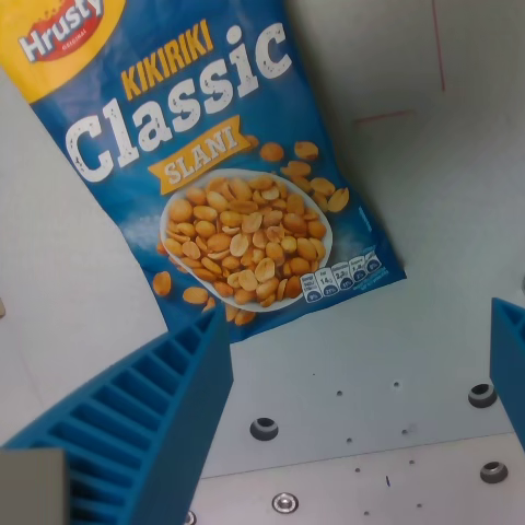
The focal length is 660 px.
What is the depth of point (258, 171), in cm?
27.5
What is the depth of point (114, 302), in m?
0.32
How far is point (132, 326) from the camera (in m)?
0.32
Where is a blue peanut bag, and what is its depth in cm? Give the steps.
Position in the image: (208, 164)
Edges: (90, 190), (310, 91)
Apparent size = √((310 − 90)² + (190 − 91)²) = 241 px
Physical size ≈ 10.4 cm
Distance = focal length × physical size / apparent size = 660 × 10.4 / 241 = 28.5 cm
